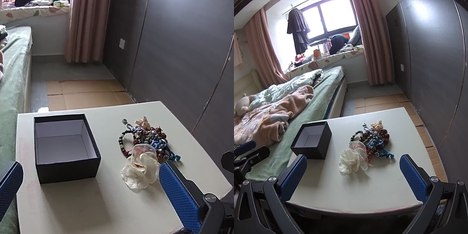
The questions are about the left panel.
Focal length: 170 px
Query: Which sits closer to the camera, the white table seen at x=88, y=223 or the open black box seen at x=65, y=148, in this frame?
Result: The white table
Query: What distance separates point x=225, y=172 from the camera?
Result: 0.649 m
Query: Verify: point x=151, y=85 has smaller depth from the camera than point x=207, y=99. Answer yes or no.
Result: No
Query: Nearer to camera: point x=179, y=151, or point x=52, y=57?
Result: Point x=179, y=151
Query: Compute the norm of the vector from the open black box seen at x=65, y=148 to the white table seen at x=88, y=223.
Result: 0.162 m
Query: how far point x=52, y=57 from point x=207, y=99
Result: 1.597 m
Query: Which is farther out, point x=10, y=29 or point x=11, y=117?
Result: Point x=10, y=29
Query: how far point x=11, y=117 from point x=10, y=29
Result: 1.321 m
